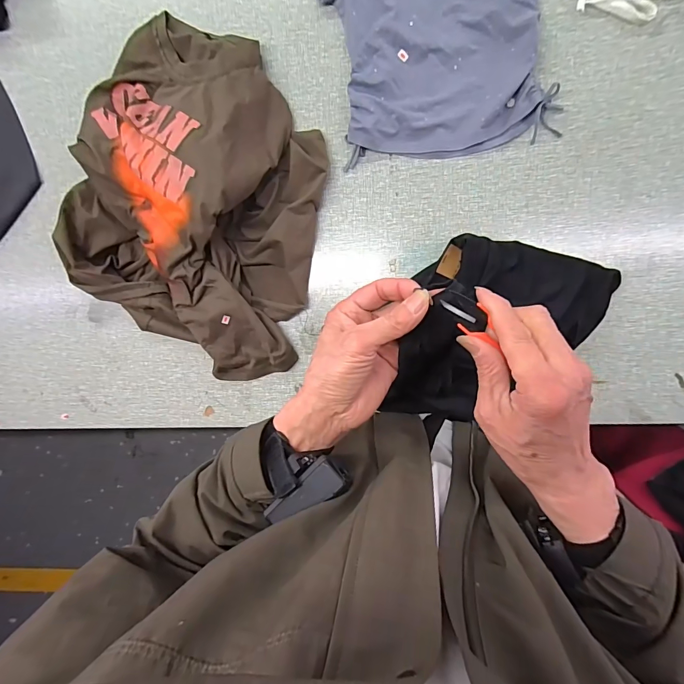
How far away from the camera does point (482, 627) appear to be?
0.216 m

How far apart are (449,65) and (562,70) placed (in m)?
0.154

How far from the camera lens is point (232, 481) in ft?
1.069

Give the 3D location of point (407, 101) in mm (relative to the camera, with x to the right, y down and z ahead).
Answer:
(94, -348, 551)

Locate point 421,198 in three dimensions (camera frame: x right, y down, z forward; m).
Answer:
(0.117, -0.213, 0.565)

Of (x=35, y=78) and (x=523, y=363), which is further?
(x=35, y=78)

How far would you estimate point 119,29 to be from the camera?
0.599 m

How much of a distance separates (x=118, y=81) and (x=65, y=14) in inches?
6.97

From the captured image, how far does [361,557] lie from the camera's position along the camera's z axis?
227 mm

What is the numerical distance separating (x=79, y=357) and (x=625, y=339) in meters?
0.861

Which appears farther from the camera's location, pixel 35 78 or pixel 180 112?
pixel 35 78

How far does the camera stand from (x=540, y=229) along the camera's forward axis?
1.784ft

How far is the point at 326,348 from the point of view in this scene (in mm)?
308

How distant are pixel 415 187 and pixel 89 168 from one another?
18.52 inches

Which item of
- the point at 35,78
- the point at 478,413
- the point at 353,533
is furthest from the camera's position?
the point at 35,78

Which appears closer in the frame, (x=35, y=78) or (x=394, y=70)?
(x=394, y=70)

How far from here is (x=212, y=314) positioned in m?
0.567

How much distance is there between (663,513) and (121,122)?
95.7cm

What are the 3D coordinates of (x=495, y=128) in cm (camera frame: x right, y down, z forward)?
(21.7, -30.0, 53.7)

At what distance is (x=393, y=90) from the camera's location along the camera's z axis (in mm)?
548

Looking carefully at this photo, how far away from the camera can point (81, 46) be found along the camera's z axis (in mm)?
614

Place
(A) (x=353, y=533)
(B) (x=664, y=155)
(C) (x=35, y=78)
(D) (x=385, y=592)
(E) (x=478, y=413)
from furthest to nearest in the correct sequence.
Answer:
(C) (x=35, y=78), (B) (x=664, y=155), (E) (x=478, y=413), (A) (x=353, y=533), (D) (x=385, y=592)

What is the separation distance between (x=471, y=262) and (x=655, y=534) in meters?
0.349
